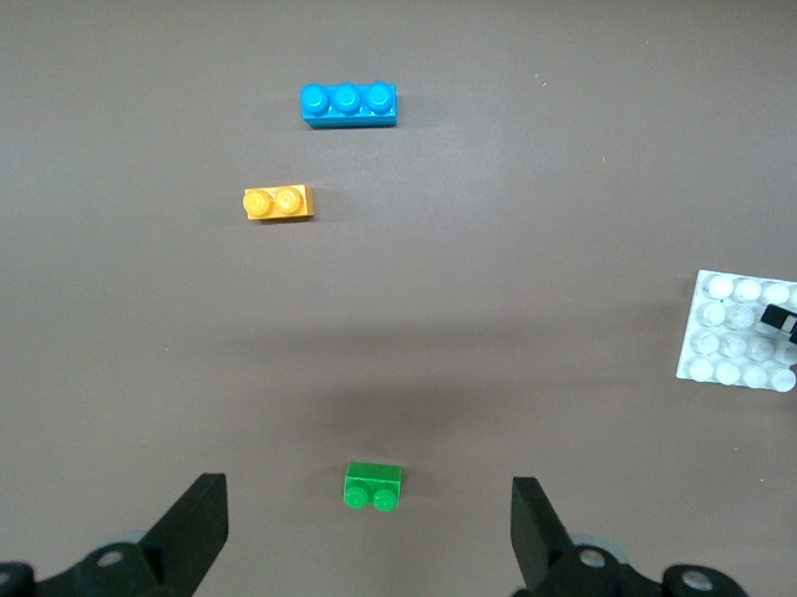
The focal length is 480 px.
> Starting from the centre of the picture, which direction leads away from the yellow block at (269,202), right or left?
Right.
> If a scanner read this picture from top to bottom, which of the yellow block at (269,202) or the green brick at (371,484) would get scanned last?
The green brick.
